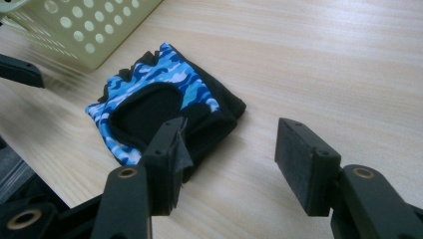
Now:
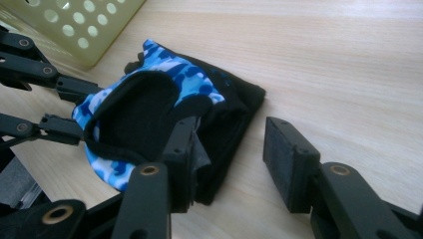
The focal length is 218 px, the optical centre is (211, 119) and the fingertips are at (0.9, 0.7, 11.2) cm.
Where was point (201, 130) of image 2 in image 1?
[196, 131]
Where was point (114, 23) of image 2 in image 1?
[119, 32]
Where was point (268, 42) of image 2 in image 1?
[255, 63]
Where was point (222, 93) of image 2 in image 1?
[217, 100]
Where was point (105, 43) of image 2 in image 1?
[109, 50]
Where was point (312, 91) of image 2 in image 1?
[287, 104]
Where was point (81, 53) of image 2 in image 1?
[86, 57]
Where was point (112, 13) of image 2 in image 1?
[118, 24]
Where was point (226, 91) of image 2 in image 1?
[219, 99]
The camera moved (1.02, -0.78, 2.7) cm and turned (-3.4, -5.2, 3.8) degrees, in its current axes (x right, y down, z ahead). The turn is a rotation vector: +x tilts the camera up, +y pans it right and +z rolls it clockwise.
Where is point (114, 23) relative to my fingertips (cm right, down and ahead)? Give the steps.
Match in image 1: (119, 32)
Lens distortion: small
Corrected for the turn = (119, 32) rotated by (3.4, 5.2, -3.8) degrees = (134, 26)
Parallax in x = 134 - 114 = 20 px
Pixels from centre = 134 - 211 = -77 px
Depth = (focal length * move right - pixels from centre * move ahead) / parallax = (218 * 1.02 - (-77) * 2.7) / 20 = (222.36 - (-207.9)) / 20 = 430.26 / 20 = 21.5 cm
Right of the camera: about -9.7 cm
Down from the camera: about -9.6 cm
Offset = (right, down, depth) - fingertips = (-9.7, -9.6, 21.5) - (0.9, 0.7, 11.2) = (-10.6, -10.3, 10.3) cm
Between the fingers? no
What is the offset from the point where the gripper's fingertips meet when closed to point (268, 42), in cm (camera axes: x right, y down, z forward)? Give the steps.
Match in image 1: (255, 63)
Lens distortion: small
Corrected for the turn = (255, 63) rotated by (3.4, 5.2, -3.8) degrees = (273, 44)
Parallax in x = 273 - 268 = 5 px, too small to triangulate
Depth: about 14.5 cm
Right of the camera = (x - centre x) * depth / focal length = (268 - 211) * 14.5 / 218 = 3.8 cm
Down from the camera = (y - centre y) * depth / focal length = (42 - 119) * 14.5 / 218 = -5.1 cm
Offset = (right, down, depth) - fingertips = (3.8, -5.1, 14.5) - (0.9, 0.7, 11.2) = (2.9, -5.8, 3.3) cm
Between the fingers? no
